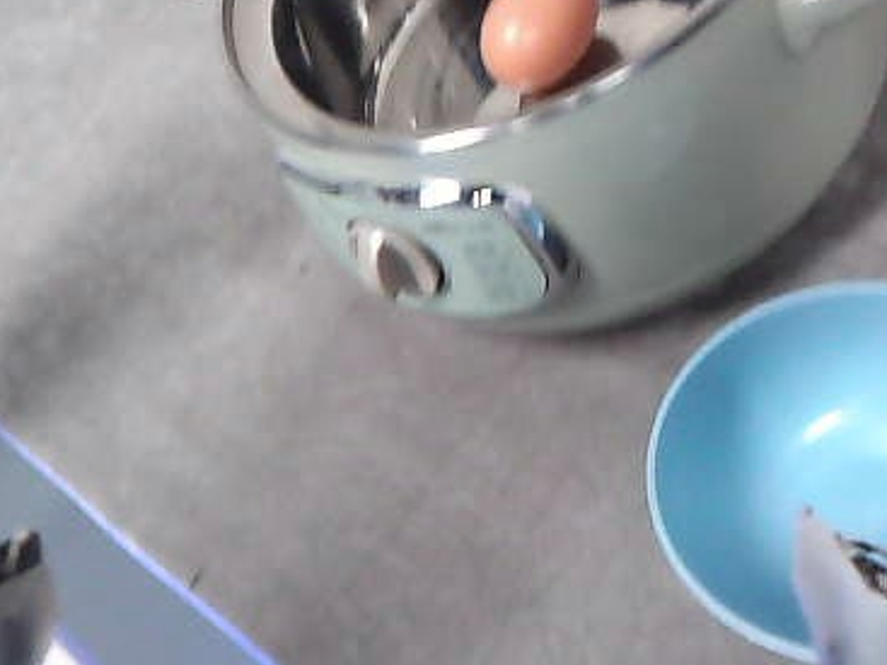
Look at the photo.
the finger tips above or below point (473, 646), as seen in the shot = above
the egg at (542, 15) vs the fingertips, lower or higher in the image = higher
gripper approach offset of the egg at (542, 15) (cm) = 33
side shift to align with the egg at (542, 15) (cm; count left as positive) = -4
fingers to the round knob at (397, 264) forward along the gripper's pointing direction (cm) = 26
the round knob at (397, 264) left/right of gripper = left
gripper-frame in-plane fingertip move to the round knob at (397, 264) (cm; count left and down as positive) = (1, 4)
